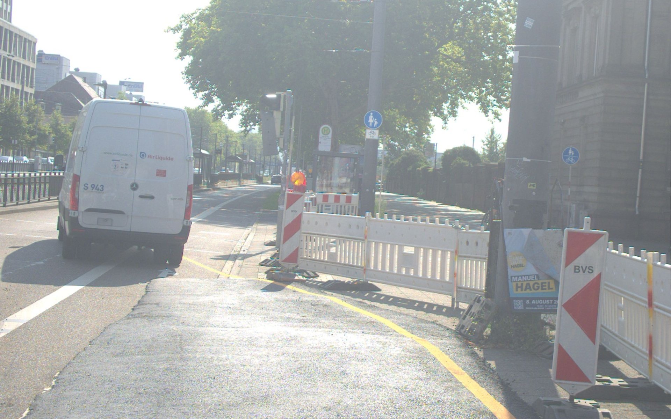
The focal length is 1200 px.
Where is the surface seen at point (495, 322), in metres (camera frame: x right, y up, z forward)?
(1.58, -1.14, 11.70)

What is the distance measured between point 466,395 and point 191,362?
252 cm

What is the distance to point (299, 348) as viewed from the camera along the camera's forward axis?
1064cm

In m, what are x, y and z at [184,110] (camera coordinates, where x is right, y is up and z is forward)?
(-2.36, 1.49, 18.91)

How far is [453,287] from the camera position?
15695mm

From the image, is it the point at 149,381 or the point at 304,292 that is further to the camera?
the point at 304,292

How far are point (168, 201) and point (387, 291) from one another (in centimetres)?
390

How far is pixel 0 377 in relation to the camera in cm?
963

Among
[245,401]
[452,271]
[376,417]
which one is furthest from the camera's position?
[452,271]

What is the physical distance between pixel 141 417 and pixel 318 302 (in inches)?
272

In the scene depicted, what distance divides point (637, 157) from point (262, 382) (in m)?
32.9

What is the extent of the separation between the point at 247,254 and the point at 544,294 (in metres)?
13.6

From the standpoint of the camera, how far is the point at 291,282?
56.1ft

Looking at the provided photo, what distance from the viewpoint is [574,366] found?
316 inches

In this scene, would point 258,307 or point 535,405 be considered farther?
point 258,307

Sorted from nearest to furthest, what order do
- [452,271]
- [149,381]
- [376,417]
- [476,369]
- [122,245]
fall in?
1. [376,417]
2. [149,381]
3. [476,369]
4. [452,271]
5. [122,245]

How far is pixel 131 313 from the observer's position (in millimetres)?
13711

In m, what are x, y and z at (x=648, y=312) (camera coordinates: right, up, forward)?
(2.52, -0.85, 9.56)

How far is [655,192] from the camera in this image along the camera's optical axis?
1571 inches

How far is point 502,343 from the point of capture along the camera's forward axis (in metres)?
11.7

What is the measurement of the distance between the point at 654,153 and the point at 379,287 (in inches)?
981

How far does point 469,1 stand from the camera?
2427 inches

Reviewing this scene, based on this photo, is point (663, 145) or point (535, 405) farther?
point (663, 145)
